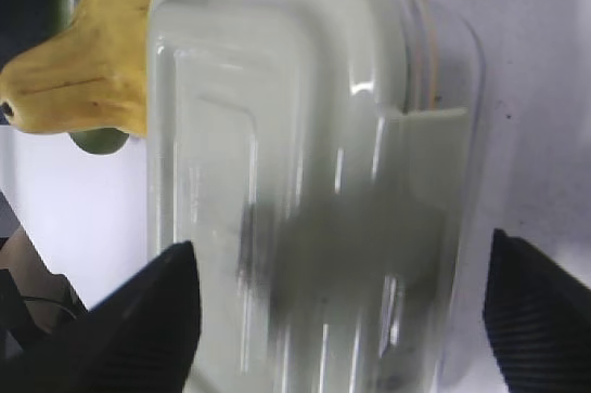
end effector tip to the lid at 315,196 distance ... 0.029 meters
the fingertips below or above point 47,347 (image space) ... above
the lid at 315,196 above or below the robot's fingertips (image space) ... above
